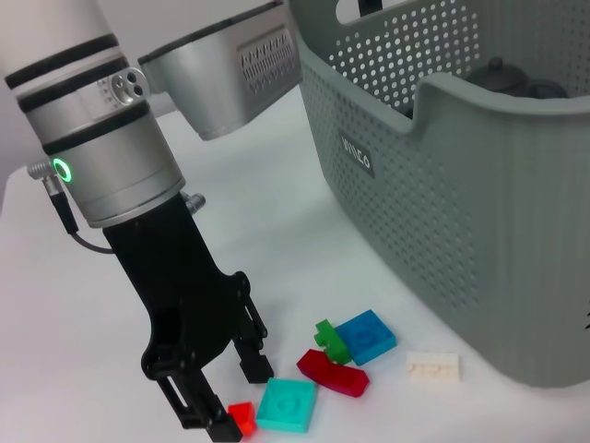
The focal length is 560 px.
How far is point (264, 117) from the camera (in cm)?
70.3
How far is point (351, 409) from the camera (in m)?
0.348
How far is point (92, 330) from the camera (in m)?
0.466
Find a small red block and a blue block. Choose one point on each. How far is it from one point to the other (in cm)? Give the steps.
Small red block: at (242, 413), depth ≈ 35.0 cm
Blue block: at (367, 337), depth ≈ 37.6 cm
Difference across the image ≈ 9.1 cm
Depth difference = 37.6 − 35.0 = 2.6 cm
Distance = √(difference across the image² + depth difference²) = √(9.1² + 2.6²) = 9.5 cm
